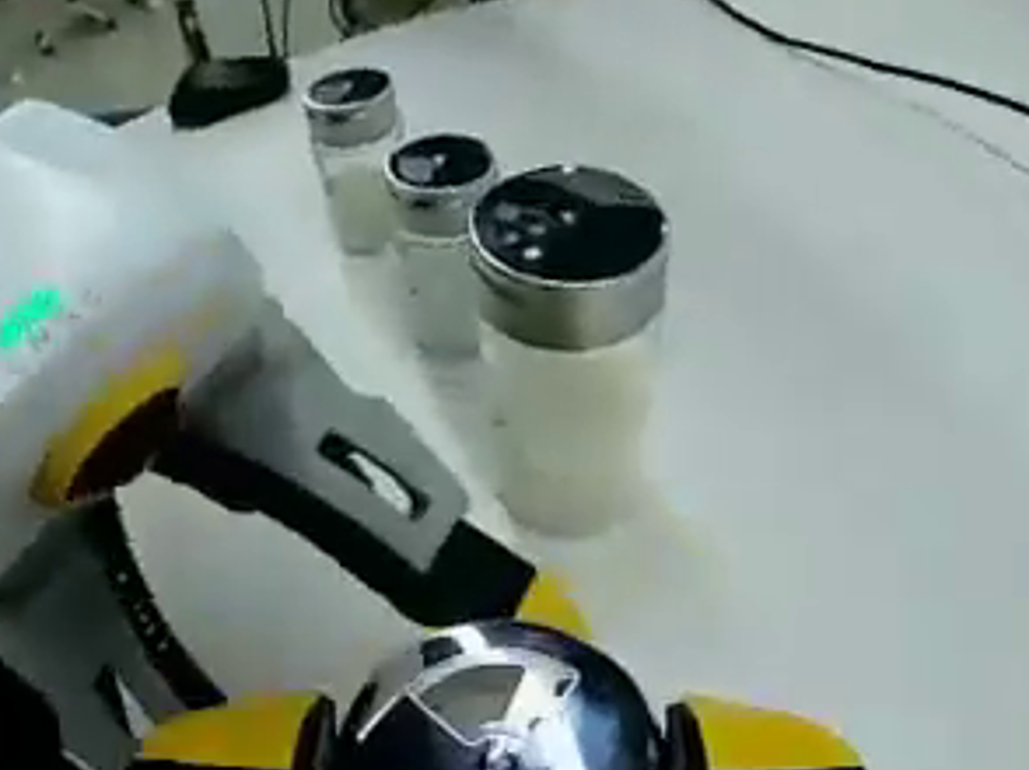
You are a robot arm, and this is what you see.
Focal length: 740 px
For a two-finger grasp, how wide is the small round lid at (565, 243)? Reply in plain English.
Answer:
Around 4.9 centimeters across.
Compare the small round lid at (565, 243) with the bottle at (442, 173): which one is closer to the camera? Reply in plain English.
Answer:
I'd say the small round lid.
